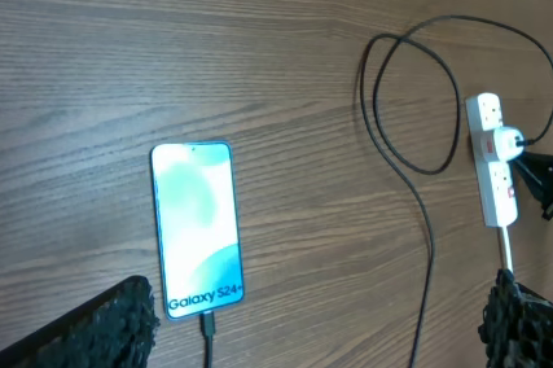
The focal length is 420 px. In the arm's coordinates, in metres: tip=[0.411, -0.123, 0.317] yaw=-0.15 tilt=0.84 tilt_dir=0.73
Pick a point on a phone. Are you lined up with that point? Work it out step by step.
Phone: at (192, 170)
Spot straight below the gripper: (104, 234)
Offset right in the image ≈ 0.068 m
Offset up in the image ≈ 0.060 m
Image right, in the arm's axes = (cos(yaw), sin(yaw)) = (cos(-0.15), sin(-0.15)) = (0.989, -0.149)
Image up, in the arm's axes = (-sin(yaw), cos(yaw)) = (0.149, 0.989)
Move = offset right * image right + offset up * image up = 0.068 * (0.989, -0.149) + 0.060 * (0.149, 0.989) = (0.076, 0.049) m
Goal = tip + move = (0.411, -0.123) + (0.076, 0.049) = (0.487, -0.074) m
Length of the move = sqrt(0.076^2 + 0.049^2) = 0.090 m
Lined up (within 0.02 m)? 0.090 >= 0.02, so no
